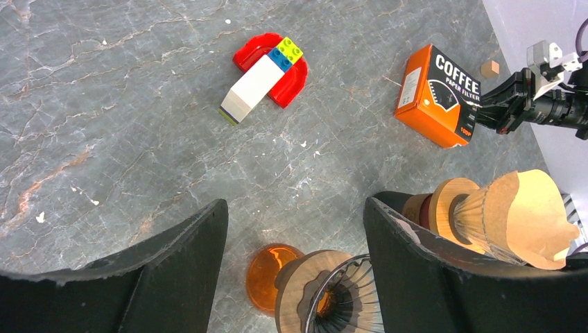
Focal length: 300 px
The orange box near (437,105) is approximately 147 mm in width.
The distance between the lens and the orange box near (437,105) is 497 mm.
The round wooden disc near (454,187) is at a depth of 356 mm.
